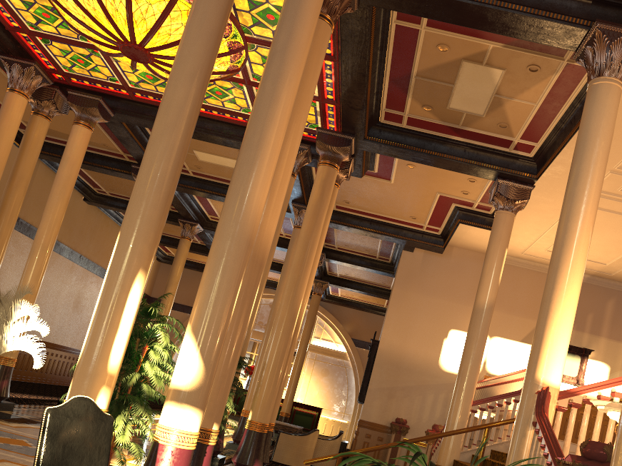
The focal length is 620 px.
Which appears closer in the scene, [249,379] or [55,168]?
[55,168]

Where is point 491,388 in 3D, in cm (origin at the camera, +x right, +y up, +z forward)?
(412, -348, 1345)

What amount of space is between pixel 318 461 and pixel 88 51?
7.91 metres

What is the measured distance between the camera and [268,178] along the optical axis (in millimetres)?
5738

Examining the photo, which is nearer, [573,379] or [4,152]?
[4,152]

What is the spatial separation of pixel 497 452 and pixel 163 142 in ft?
22.7

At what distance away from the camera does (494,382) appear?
13.2 meters

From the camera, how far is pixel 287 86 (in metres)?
5.91

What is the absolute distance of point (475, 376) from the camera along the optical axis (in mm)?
9945

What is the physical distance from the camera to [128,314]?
17.8 ft

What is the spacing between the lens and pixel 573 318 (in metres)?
5.98

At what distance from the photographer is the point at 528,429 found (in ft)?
18.5

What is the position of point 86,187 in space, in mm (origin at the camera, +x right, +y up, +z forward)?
(-6842, 1325, 19810)

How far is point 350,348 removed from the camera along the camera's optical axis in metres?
26.5

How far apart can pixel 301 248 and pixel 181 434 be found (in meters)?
5.62

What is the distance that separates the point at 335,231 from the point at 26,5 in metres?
9.34

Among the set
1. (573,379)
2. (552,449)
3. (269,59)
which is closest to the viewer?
(552,449)

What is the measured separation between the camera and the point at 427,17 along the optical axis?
7409 mm

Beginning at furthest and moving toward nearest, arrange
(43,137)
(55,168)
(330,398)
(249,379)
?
(330,398), (249,379), (55,168), (43,137)

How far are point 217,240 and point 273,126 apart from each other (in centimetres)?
114

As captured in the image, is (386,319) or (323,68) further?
(386,319)

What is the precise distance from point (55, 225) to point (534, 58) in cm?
854

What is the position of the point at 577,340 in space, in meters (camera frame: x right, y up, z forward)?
(6.82, -2.70, 15.23)
